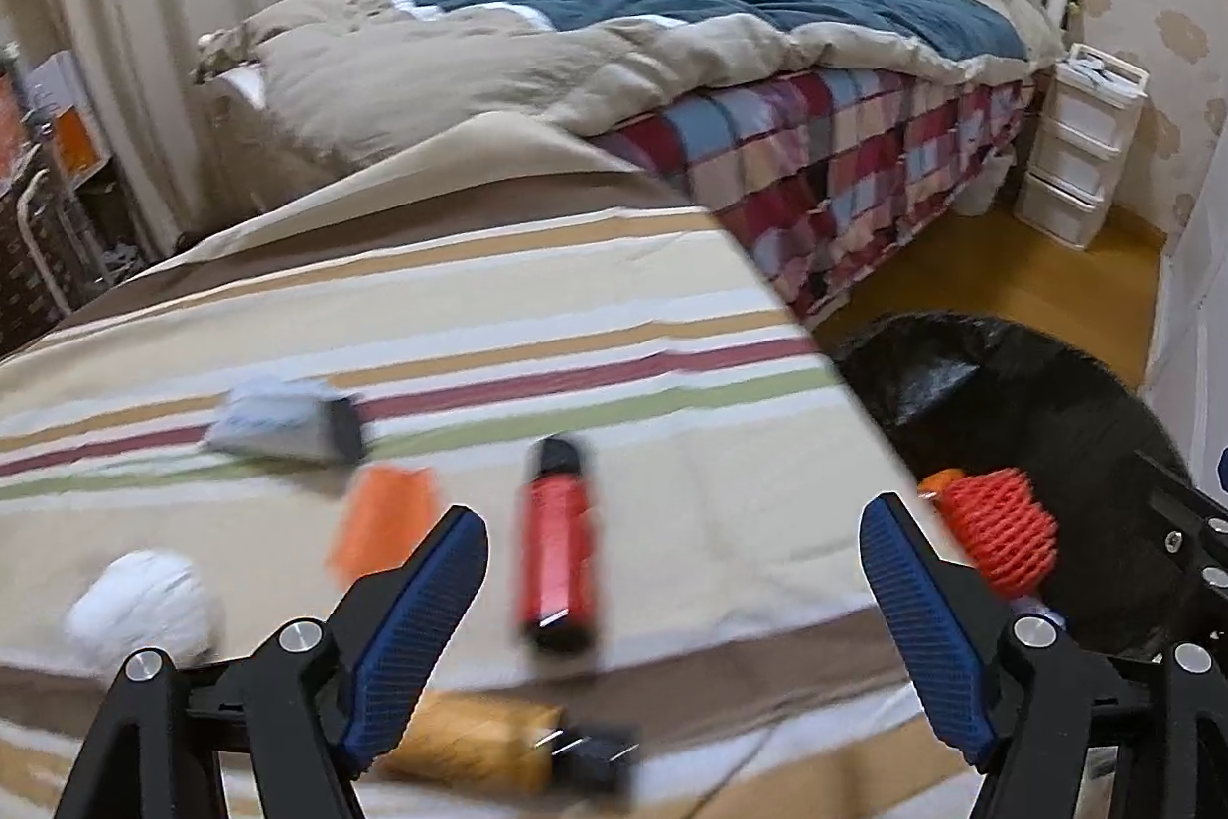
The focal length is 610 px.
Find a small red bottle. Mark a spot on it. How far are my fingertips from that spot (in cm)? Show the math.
Where the fingertips would meet: at (665, 513), depth ≈ 13.1 cm
Small red bottle: at (555, 549), depth ≈ 16.3 cm
Ahead = object depth − fingertip depth = 16.3 − 13.1 = 3.2 cm
Right of the fingertips ≈ -3.1 cm
Down from the fingertips ≈ 2.0 cm
Total distance = √(ahead² + right² + down²) = √(3.2² + (-3.1)² + 2.0²) = 4.9 cm
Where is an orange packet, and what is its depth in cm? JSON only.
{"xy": [395, 509], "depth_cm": 17.7}
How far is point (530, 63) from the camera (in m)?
0.420
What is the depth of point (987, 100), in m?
1.123
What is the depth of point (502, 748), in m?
0.119
